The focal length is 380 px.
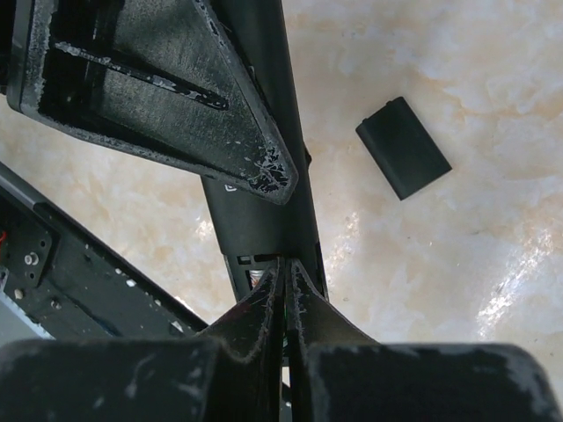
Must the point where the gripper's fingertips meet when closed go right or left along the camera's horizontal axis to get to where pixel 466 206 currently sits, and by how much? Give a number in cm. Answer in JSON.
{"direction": "right", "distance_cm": 12.3}

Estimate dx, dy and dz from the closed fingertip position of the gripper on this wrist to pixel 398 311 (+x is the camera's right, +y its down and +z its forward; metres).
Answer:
(0.084, 0.053, 0.127)

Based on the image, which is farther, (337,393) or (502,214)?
(502,214)

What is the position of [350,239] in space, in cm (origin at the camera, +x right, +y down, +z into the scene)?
(5.2, 2.2, 28.5)

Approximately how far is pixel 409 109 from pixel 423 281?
12.1cm

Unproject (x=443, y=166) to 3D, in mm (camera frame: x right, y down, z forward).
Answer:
(107, -29, 247)

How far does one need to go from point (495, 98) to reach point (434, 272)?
122 millimetres

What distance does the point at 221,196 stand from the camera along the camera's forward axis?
0.137 meters

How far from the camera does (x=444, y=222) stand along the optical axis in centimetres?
25.8

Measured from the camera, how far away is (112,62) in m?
0.109

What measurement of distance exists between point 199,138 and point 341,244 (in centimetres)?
18.8

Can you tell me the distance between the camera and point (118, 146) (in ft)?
0.382

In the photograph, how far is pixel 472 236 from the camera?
0.252 m

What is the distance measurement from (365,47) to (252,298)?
0.227 meters

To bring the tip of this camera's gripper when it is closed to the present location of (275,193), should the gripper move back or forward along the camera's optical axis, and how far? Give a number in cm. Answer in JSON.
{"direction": "back", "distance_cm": 2.4}

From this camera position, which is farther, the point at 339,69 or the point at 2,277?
the point at 2,277

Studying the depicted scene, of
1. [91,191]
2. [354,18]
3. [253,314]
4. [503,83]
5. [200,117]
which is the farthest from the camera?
[91,191]

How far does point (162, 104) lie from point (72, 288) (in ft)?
1.144

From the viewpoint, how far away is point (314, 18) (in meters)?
0.280

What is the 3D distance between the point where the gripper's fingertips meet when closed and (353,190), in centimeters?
14.6

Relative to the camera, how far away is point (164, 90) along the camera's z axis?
0.115 m

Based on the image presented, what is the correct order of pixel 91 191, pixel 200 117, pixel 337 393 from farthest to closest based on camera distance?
pixel 91 191 > pixel 200 117 > pixel 337 393

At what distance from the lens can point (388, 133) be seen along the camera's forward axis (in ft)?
0.855

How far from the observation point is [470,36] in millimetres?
242

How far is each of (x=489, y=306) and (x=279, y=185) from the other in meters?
0.205

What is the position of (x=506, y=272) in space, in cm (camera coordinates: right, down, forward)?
(15.0, 4.1, 24.6)

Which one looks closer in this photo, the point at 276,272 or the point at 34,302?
the point at 276,272
